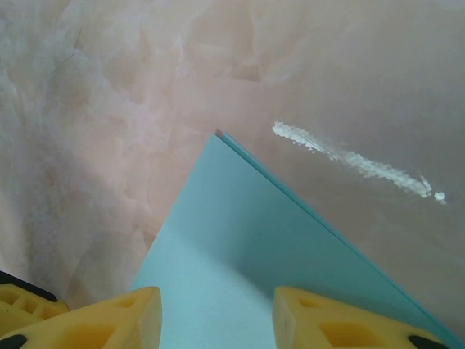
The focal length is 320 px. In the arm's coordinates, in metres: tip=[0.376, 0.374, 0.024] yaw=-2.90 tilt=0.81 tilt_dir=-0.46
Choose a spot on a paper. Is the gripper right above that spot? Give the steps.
Paper: pixel (238, 237)
Spot straight below the gripper: (244, 291)
Gap right in the image: about -0.002 m
Gap up in the image: about 0.017 m
Image right, in the arm's axes = (cos(yaw), sin(yaw)) = (cos(-2.90), sin(-2.90)) = (-0.971, -0.239)
Image up, in the arm's axes = (-sin(yaw), cos(yaw)) = (0.239, -0.971)
Move = gap right * image right + gap up * image up = -0.002 * (-0.971, -0.239) + 0.017 * (0.239, -0.971) = (0.006, -0.016) m
Target = tip + move = (0.376, 0.374) + (0.006, -0.016) = (0.382, 0.358) m
Length of the move = sqrt(0.006^2 + (-0.016)^2) = 0.017 m
Lined up (within 0.02 m)? 0.017 < 0.02, so yes
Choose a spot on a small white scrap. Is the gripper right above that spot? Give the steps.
Small white scrap: pixel (367, 168)
Spot straight below the gripper: (244, 291)
Gap right in the image: about 0.038 m
Gap up in the image: about 0.038 m
Image right, in the arm's axes = (cos(yaw), sin(yaw)) = (cos(-2.90), sin(-2.90)) = (-0.971, -0.239)
Image up, in the arm's axes = (-sin(yaw), cos(yaw)) = (0.239, -0.971)
Move = gap right * image right + gap up * image up = 0.038 * (-0.971, -0.239) + 0.038 * (0.239, -0.971) = (-0.028, -0.046) m
Target = tip + move = (0.376, 0.374) + (-0.028, -0.046) = (0.348, 0.328) m
Length of the move = sqrt((-0.028)^2 + (-0.046)^2) = 0.054 m
Lined up (within 0.02 m)? 0.054 >= 0.02, so no
